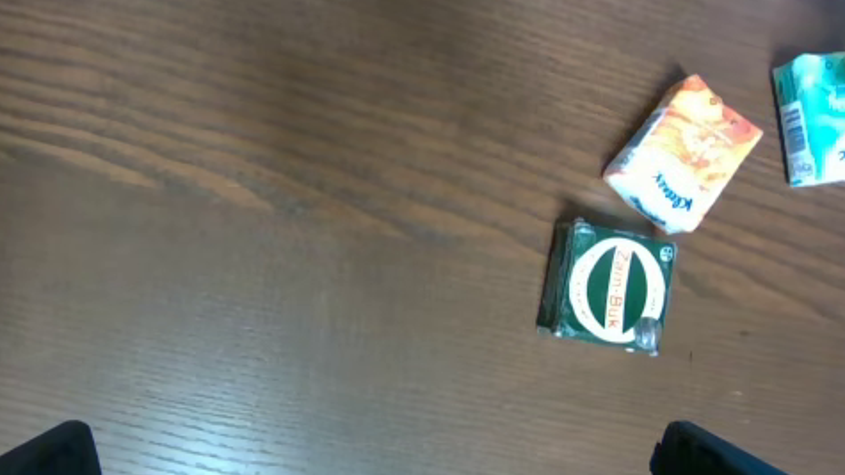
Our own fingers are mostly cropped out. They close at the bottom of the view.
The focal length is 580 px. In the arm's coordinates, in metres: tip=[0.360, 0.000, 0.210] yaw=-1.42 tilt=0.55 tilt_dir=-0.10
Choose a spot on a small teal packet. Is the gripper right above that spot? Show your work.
Small teal packet: at (838, 134)
Where the gripper would land: (305, 344)
Error right in the picture ~ 0.299 m
Error up in the picture ~ 0.122 m
Picture right, in the arm's axes = (cos(yaw), sin(yaw)) = (cos(-1.42), sin(-1.42)) = (0.150, -0.989)
Picture up, in the arm's axes = (-sin(yaw), cos(yaw)) = (0.989, 0.150)
Move = error right * picture right + error up * picture up = 0.299 * (0.150, -0.989) + 0.122 * (0.989, 0.150) = (0.166, -0.277) m
New position = tip + move = (0.360, 0.000) + (0.166, -0.277) = (0.526, -0.277) m
Length of the move = sqrt(0.166**2 + (-0.277)**2) = 0.323 m
Lined up (within 0.02 m)? 0.323 >= 0.02, so no
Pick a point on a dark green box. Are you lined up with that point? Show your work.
Dark green box: at (605, 297)
Where the gripper would land: (305, 344)
Error right in the picture ~ 0.159 m
Error up in the picture ~ 0.026 m
Picture right, in the arm's axes = (cos(yaw), sin(yaw)) = (cos(-1.42), sin(-1.42)) = (0.150, -0.989)
Picture up, in the arm's axes = (-sin(yaw), cos(yaw)) = (0.989, 0.150)
Move = error right * picture right + error up * picture up = 0.159 * (0.150, -0.989) + 0.026 * (0.989, 0.150) = (0.050, -0.153) m
New position = tip + move = (0.360, 0.000) + (0.050, -0.153) = (0.410, -0.153) m
Length of the move = sqrt(0.050**2 + (-0.153)**2) = 0.161 m
Lined up (within 0.02 m)? 0.161 >= 0.02, so no
